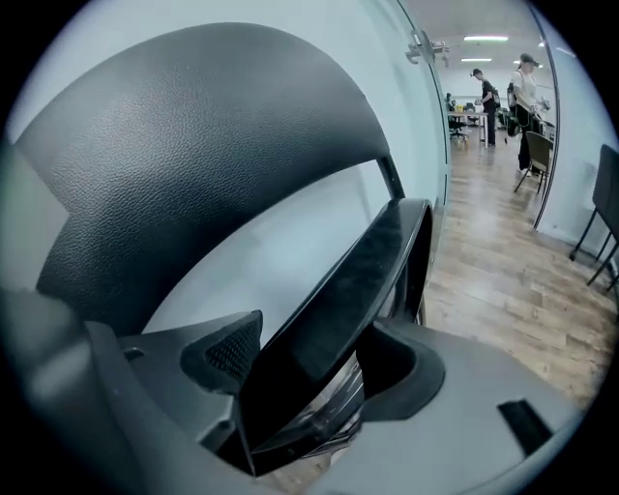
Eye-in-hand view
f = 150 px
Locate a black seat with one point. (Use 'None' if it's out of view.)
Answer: (338,300)
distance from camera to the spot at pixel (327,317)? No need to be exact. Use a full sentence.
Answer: The range from the camera to the spot at pixel (327,317) is 94mm.
